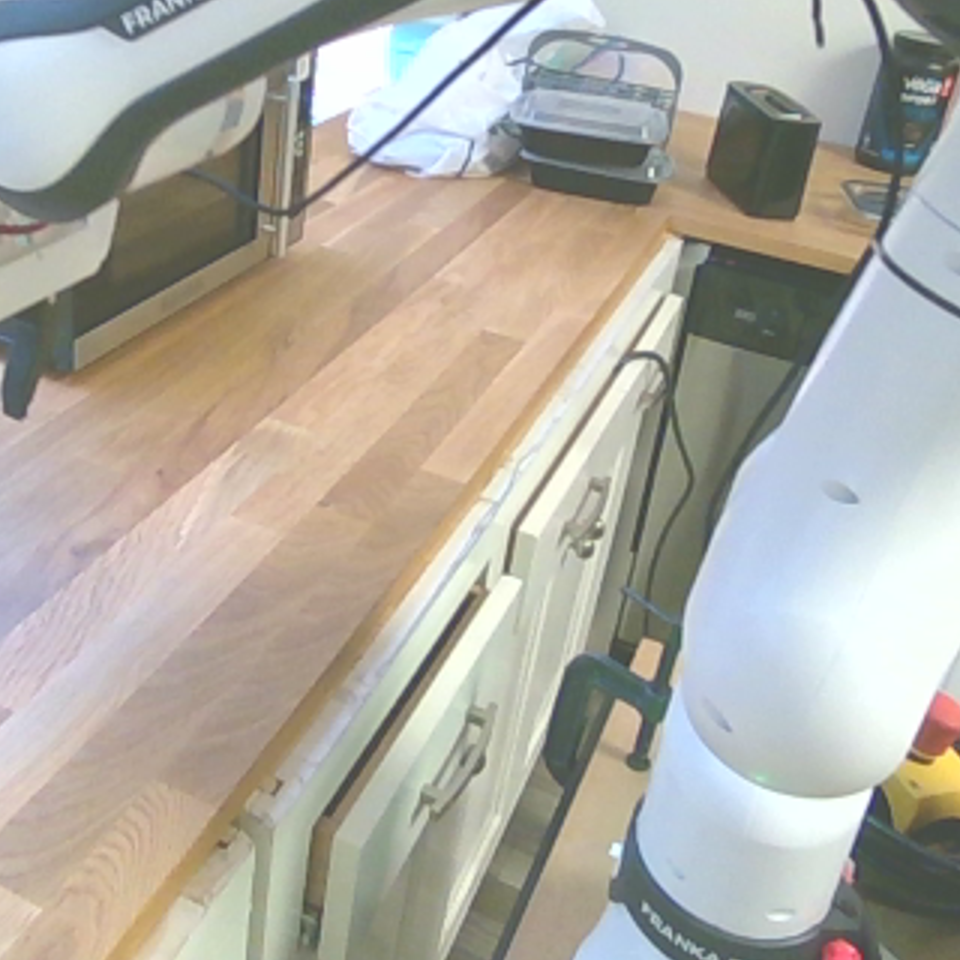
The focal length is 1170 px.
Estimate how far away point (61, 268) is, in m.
0.730
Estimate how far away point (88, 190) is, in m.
0.506
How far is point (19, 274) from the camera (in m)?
0.690
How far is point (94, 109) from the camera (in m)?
0.486
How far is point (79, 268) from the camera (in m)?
0.750
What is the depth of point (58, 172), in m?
0.498
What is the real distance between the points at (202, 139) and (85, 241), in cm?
20.4
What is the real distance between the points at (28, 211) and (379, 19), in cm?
17.9
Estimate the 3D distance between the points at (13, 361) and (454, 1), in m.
0.422
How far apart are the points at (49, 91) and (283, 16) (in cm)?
10.4
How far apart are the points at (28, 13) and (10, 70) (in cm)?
2.5
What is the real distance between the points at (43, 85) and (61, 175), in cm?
3.8
